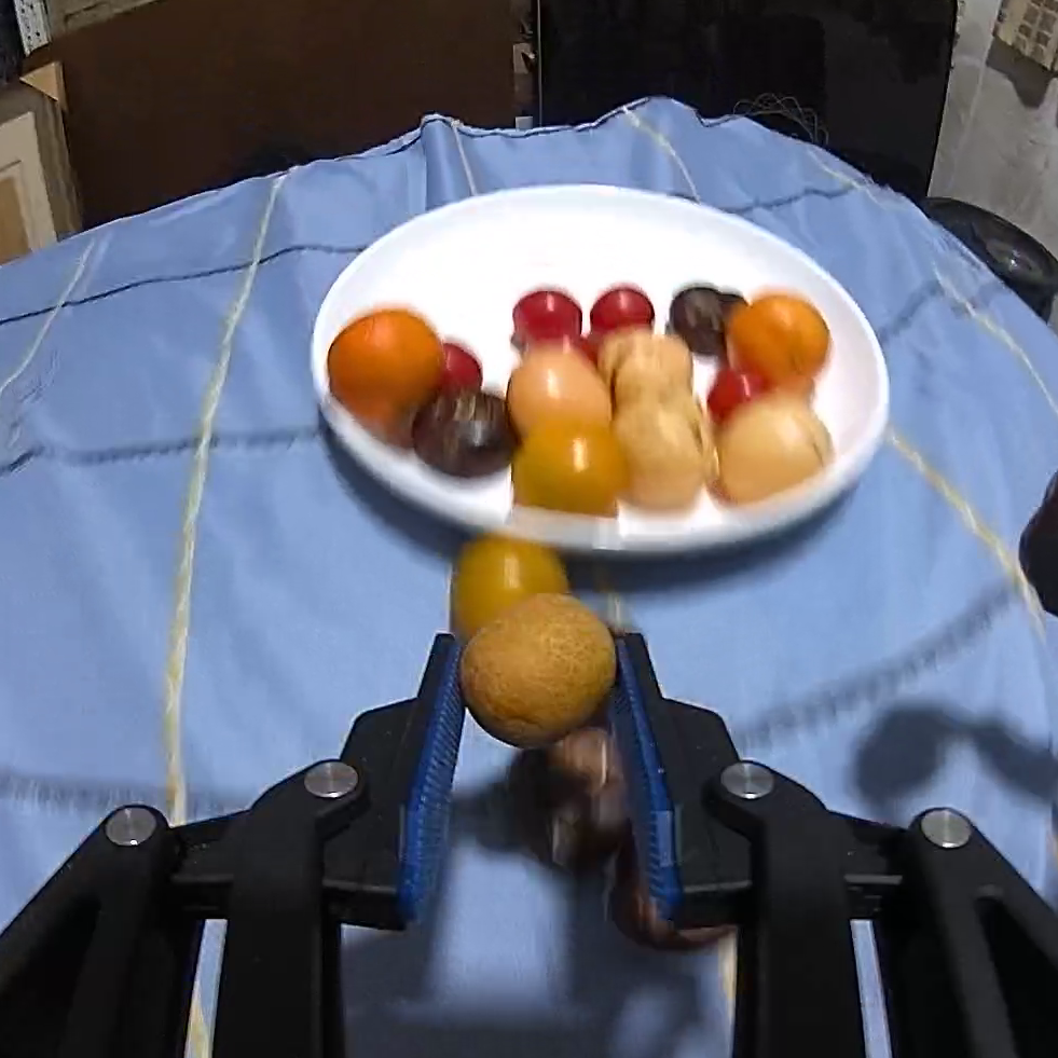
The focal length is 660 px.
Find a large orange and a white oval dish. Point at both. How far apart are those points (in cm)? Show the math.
Large orange: at (386, 358), depth ≈ 22.9 cm
White oval dish: at (465, 261), depth ≈ 34.4 cm
Gap in the image plane ≈ 7.9 cm
Depth gap = 34.4 − 22.9 = 11.5 cm
Total distance = √(gap in the image plane² + depth gap²) = √(7.9² + 11.5²) = 14.0 cm
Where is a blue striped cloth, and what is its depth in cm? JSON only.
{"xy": [177, 592], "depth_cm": 22.8}
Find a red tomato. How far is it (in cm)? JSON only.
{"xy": [734, 387], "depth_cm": 25.4}
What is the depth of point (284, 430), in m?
0.28
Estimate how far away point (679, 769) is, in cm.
8.4
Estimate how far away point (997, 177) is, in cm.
118.1
